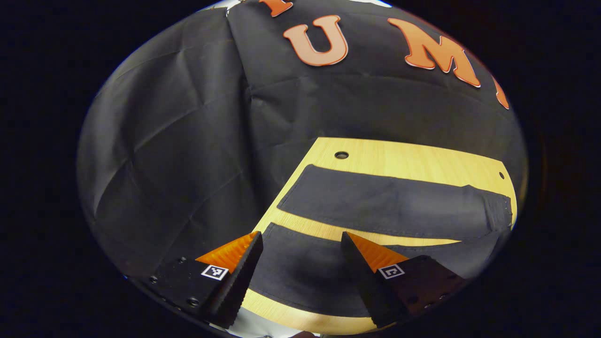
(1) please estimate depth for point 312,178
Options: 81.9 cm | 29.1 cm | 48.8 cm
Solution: 48.8 cm
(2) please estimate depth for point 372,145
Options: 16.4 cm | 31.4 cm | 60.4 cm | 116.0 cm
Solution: 60.4 cm
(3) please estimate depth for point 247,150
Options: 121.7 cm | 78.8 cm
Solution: 78.8 cm
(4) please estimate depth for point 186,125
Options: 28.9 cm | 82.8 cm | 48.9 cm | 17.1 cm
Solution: 48.9 cm
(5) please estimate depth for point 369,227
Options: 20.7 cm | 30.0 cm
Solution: 30.0 cm
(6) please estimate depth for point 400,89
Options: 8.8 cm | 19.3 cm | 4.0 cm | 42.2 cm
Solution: 42.2 cm
